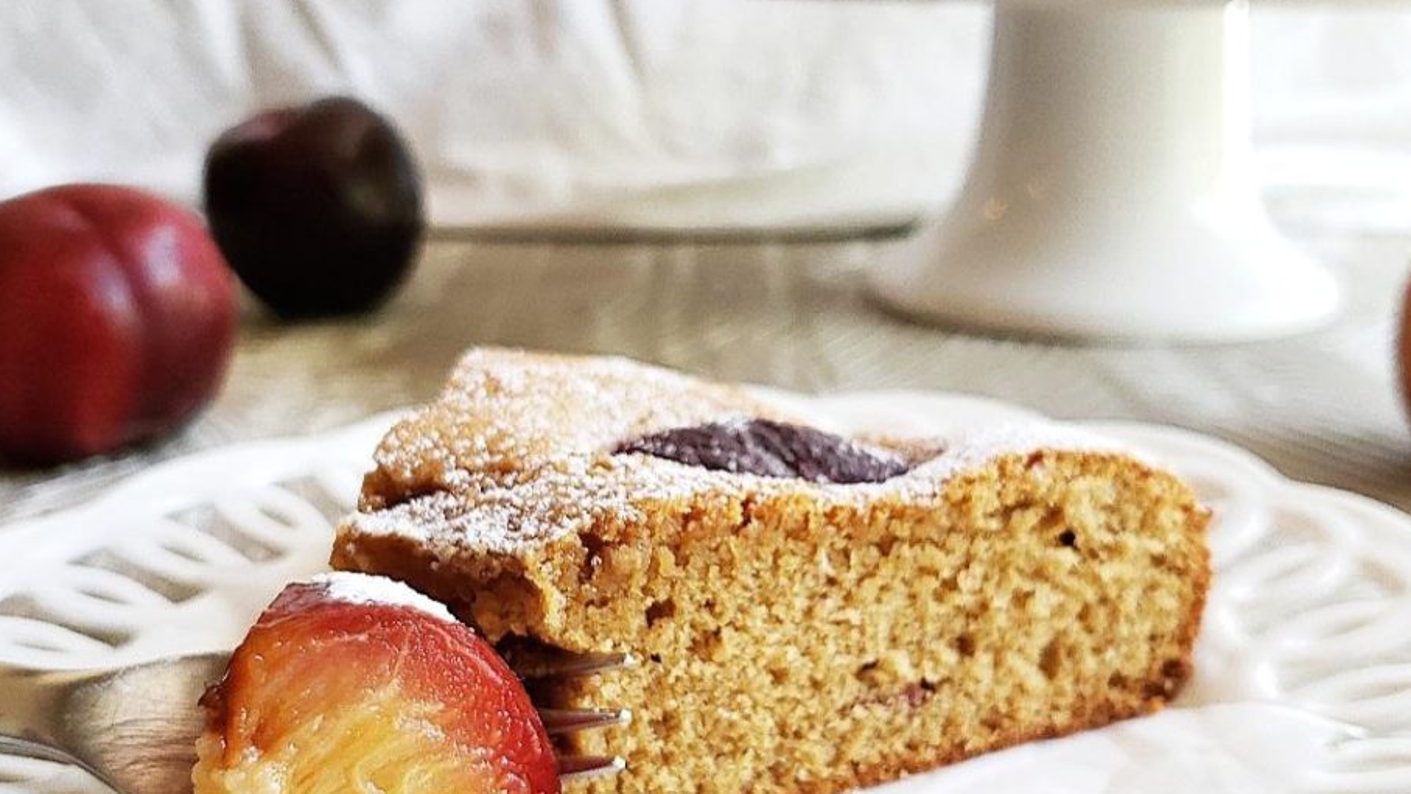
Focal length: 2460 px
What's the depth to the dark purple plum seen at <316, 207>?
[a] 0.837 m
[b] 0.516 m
b
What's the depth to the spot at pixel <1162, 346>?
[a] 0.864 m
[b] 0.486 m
b
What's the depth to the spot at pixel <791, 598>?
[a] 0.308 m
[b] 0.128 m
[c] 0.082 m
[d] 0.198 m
a
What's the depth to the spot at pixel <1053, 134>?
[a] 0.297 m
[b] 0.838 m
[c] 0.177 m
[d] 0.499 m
d
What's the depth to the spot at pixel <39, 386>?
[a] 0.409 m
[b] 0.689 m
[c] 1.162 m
a
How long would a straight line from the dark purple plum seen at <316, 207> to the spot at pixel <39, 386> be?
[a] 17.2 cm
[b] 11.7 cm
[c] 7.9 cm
b
